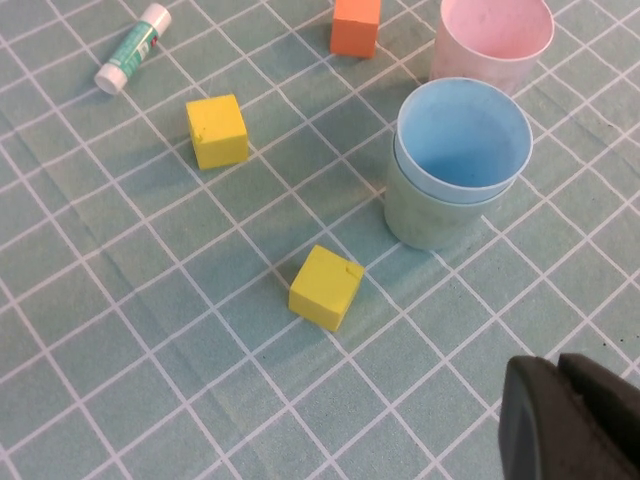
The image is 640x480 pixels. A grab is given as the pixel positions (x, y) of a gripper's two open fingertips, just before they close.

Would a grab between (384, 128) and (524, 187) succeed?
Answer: Yes

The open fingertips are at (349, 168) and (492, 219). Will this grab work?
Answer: No

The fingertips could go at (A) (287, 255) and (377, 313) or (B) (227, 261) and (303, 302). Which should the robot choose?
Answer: A

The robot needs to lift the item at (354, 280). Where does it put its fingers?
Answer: [[285, 275], [364, 315]]

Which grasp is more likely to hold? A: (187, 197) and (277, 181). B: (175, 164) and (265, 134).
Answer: B

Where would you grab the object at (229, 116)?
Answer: [[179, 150], [257, 134]]

